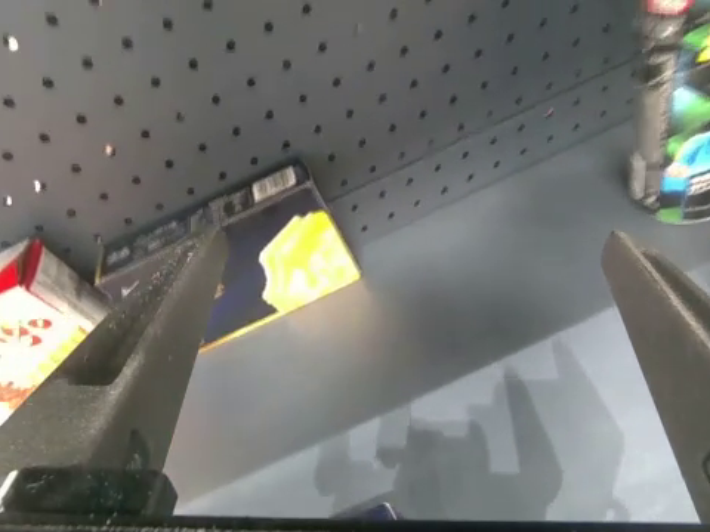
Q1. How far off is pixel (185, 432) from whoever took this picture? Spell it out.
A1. three hundred fifty-seven millimetres

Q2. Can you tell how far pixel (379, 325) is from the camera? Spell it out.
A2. three hundred sixty-four millimetres

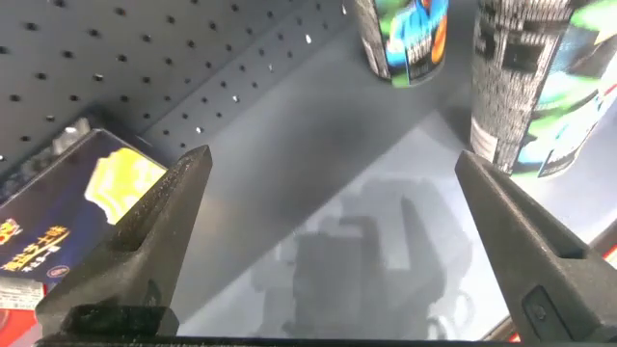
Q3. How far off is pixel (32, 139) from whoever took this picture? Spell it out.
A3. two hundred fifty-one millimetres

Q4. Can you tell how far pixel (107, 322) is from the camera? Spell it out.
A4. sixty-three millimetres

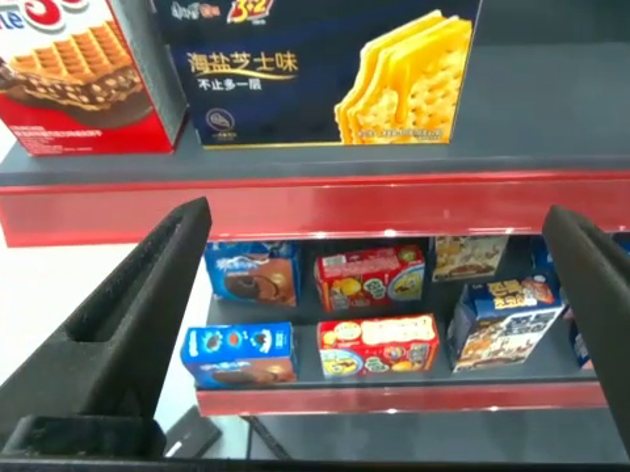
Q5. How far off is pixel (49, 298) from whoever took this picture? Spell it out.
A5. one thousand three hundred fifty-seven millimetres

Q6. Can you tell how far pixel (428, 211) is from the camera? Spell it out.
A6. two hundred seventy-five millimetres

